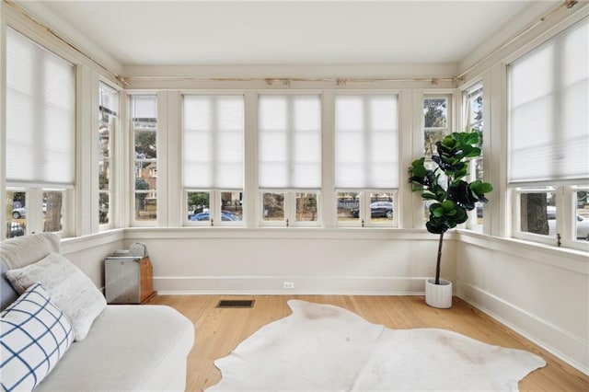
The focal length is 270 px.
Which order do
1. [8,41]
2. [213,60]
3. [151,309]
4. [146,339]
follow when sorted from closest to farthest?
[146,339]
[151,309]
[8,41]
[213,60]

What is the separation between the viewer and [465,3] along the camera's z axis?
238 cm

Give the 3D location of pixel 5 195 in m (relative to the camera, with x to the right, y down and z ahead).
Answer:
(-2.24, 0.00, 2.10)

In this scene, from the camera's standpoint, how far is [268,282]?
3525 millimetres

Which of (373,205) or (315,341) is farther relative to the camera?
(373,205)

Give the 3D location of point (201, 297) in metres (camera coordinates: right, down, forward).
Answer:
(-1.17, 1.28, 3.40)

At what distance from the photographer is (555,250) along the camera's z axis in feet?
7.30

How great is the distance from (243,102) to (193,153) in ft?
3.08

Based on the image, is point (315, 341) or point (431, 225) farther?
point (431, 225)

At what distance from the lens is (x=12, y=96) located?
219 centimetres

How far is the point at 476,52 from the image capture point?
317 cm

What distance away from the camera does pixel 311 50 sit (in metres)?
3.14

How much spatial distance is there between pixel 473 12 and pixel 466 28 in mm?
273

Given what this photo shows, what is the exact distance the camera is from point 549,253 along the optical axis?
228 centimetres

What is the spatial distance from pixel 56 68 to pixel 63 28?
403mm

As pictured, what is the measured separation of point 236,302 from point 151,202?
5.70 feet

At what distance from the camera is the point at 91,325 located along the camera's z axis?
156 centimetres

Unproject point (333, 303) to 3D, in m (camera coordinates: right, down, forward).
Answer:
(0.47, 1.28, 3.23)

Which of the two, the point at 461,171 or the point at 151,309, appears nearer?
the point at 151,309

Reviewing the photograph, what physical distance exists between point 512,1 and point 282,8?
2.03 metres

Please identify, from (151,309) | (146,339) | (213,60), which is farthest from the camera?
(213,60)

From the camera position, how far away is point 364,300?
333 centimetres

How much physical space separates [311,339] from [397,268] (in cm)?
167
